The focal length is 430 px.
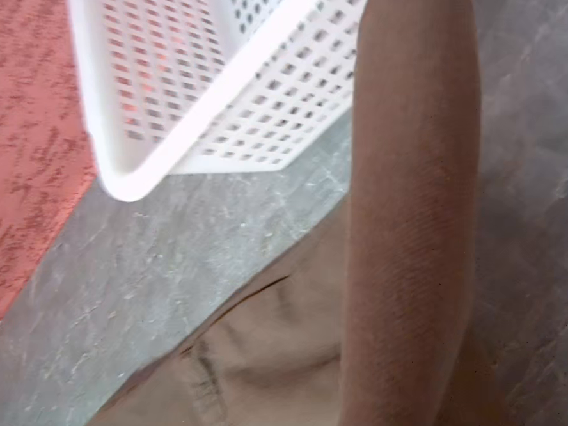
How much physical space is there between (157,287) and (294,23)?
0.289m

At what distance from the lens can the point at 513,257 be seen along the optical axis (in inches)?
7.45

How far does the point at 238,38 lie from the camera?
0.374m

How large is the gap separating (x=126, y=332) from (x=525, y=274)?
0.363 metres

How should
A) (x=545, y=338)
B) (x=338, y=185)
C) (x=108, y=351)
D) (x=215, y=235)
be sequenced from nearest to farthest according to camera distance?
(x=545, y=338), (x=338, y=185), (x=215, y=235), (x=108, y=351)

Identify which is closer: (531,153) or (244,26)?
(531,153)

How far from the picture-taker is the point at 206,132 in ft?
0.739

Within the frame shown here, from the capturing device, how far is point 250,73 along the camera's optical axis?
188mm

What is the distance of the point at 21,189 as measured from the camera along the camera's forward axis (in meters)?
0.553

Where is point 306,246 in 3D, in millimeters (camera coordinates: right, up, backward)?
(16, -21, -278)

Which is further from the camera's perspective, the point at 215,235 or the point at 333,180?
the point at 215,235

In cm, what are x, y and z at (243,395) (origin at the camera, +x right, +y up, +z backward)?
(-2.5, -11.4, -28.5)

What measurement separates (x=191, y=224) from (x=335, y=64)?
0.207 metres

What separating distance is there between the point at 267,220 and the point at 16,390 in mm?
464

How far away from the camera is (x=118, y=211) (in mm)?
482

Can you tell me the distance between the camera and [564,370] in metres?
0.164

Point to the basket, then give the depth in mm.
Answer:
(169,156), 219 mm

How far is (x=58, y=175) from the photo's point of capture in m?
0.554
